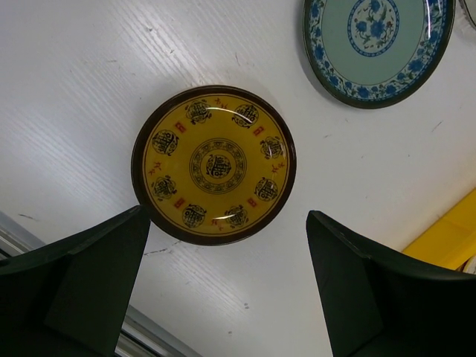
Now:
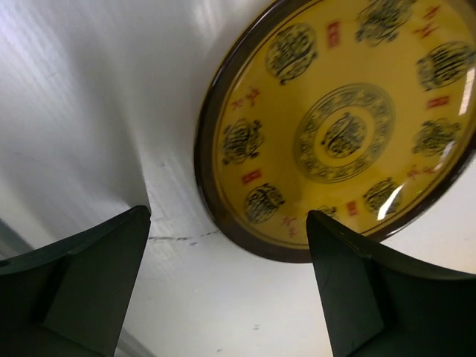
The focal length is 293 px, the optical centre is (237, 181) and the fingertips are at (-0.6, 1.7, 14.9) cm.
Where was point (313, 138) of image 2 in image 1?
[200, 173]
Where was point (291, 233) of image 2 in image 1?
[220, 228]
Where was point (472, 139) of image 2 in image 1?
[288, 140]
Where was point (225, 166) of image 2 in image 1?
[161, 202]
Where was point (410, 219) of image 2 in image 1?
[288, 196]
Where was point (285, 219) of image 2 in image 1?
[212, 221]
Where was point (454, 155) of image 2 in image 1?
[286, 151]
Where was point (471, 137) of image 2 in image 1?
[287, 140]
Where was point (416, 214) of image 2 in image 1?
[289, 191]
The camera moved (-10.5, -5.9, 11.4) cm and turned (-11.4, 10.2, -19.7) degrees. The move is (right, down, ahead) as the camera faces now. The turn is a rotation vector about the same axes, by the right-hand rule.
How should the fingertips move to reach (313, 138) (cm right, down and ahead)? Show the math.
In image 1: (200, 173)
Lens distortion: small
Without the rotation = (200, 173) rotated by (11.4, -10.2, 19.7) degrees = (160, 91)
Parallax in x = 160 - 313 = -153 px
Pixels from centre = 160 - 237 = -77 px
Depth = (focal length × move right - pixels from centre × move ahead) / parallax = (293 × (-10.5) - (-77) × 11.4) / (-153) = (-3076.5 - (-877.8)) / (-153) = -2198.7 / (-153) = 14.4 cm
Right of the camera = (x - centre x) × depth / focal length = (313 - 237) × 14.4 / 293 = 3.7 cm
Down from the camera = (y - centre y) × depth / focal length = (138 - 181) × 14.4 / 293 = -2.1 cm
Offset = (right, down, depth) - fingertips = (3.7, -2.1, 14.4) - (-0.6, 1.7, 14.9) = (4.3, -3.8, -0.5) cm
Would the fingertips close on that exact spot? no
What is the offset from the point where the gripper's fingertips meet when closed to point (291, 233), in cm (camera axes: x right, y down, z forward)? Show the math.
In image 1: (220, 228)
Lens distortion: small
Without the rotation = (220, 228) rotated by (11.4, -10.2, 19.7) degrees = (163, 153)
Parallax in x = 163 - 291 = -128 px
Pixels from centre = 163 - 237 = -74 px
Depth = (focal length × move right - pixels from centre × move ahead) / parallax = (293 × (-10.5) - (-74) × 11.4) / (-128) = (-3076.5 - (-843.6)) / (-128) = -2232.9 / (-128) = 17.4 cm
Right of the camera = (x - centre x) × depth / focal length = (291 - 237) × 17.4 / 293 = 3.2 cm
Down from the camera = (y - centre y) × depth / focal length = (233 - 181) × 17.4 / 293 = 3.1 cm
Offset = (right, down, depth) - fingertips = (3.2, 3.1, 17.4) - (-0.6, 1.7, 14.9) = (3.8, 1.4, 2.5) cm
Would the fingertips close on that exact spot? no
